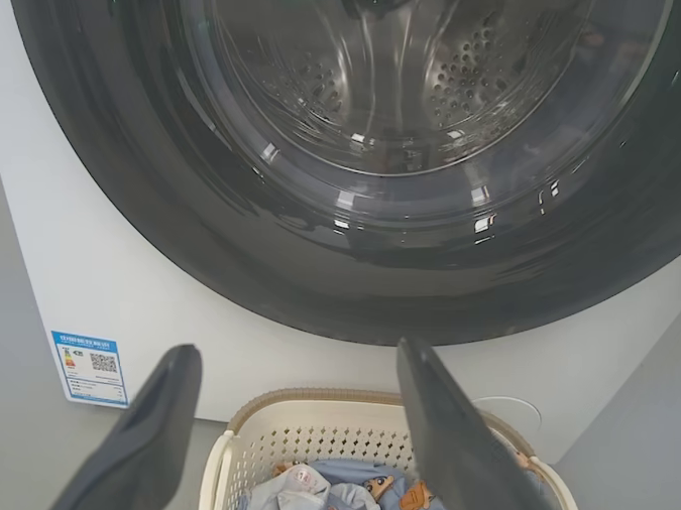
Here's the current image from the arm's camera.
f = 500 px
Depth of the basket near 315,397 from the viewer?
47.3 cm.
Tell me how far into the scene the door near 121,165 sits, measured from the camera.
33.3 cm.
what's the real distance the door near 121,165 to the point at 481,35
25.7 cm.
